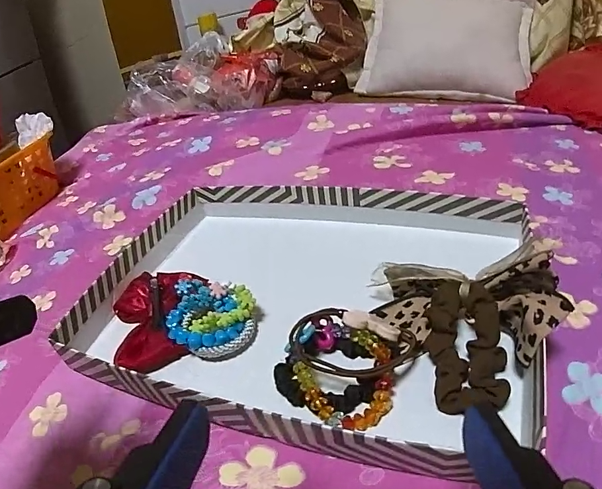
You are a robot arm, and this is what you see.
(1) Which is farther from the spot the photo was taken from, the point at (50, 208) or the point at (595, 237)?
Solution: point at (50, 208)
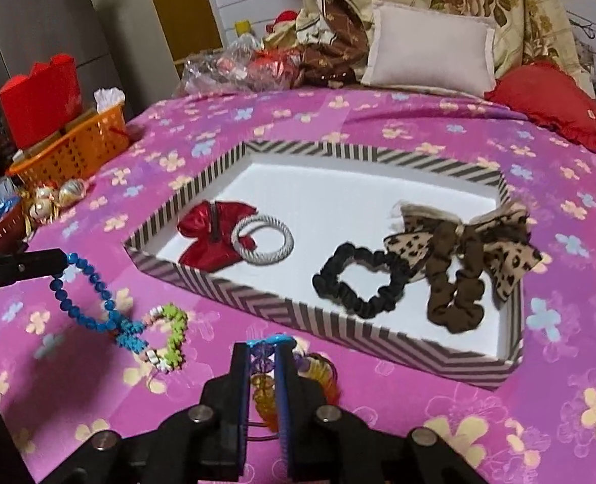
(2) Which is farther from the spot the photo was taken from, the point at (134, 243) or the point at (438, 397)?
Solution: point at (134, 243)
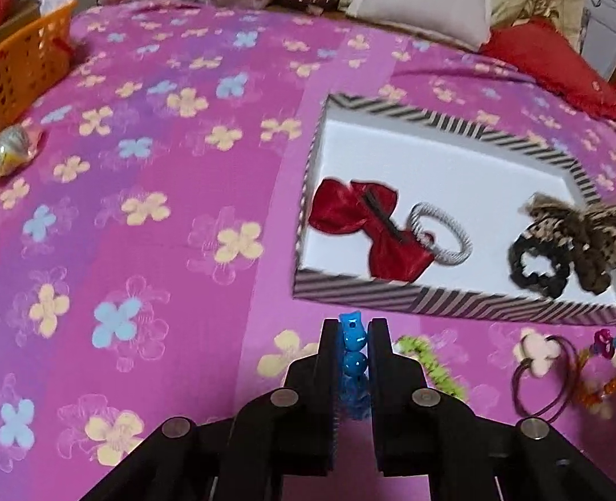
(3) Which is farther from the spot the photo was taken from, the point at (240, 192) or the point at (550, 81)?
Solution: point at (550, 81)
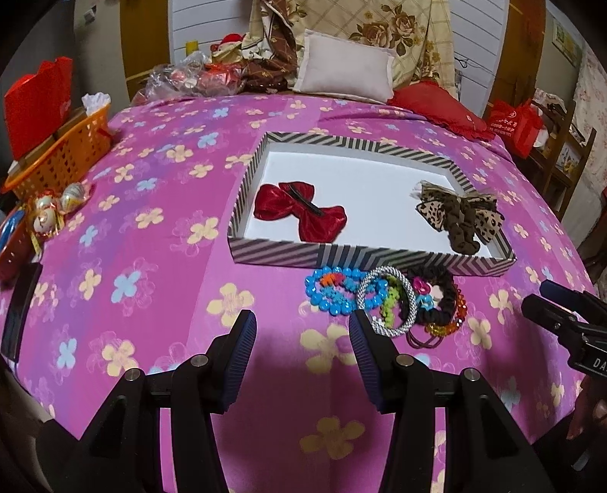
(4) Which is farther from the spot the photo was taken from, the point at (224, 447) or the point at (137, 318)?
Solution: point at (137, 318)
